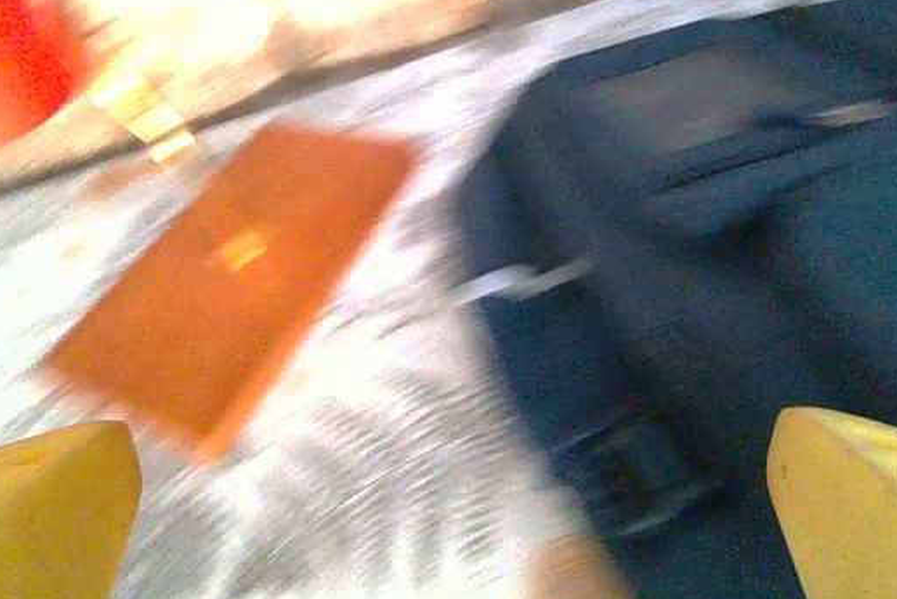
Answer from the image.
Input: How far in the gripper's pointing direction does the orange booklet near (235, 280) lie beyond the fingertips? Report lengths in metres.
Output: 0.239
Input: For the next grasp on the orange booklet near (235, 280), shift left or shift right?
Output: left
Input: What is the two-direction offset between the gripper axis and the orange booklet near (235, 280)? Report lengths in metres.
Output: left 0.113 and down 0.125
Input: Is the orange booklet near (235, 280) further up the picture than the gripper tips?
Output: yes
